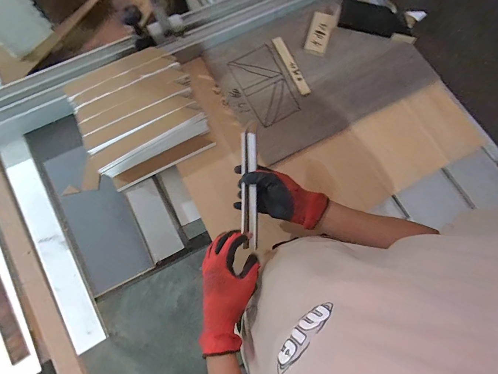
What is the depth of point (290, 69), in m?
0.687
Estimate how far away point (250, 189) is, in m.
0.505
